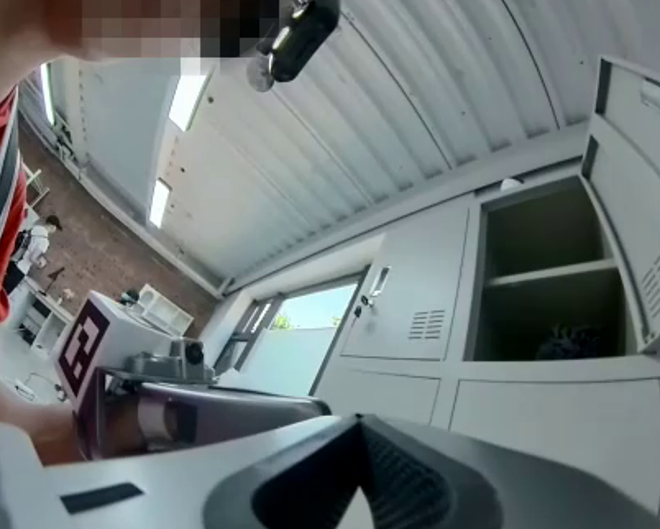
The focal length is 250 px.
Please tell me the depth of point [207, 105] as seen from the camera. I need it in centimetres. 197.3 cm
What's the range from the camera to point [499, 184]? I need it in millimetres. 1271 mm
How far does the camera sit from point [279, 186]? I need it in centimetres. 238.6 cm
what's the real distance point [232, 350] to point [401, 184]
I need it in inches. 124.3 in
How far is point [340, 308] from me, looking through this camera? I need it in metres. 2.218 m
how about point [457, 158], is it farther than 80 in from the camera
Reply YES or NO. NO
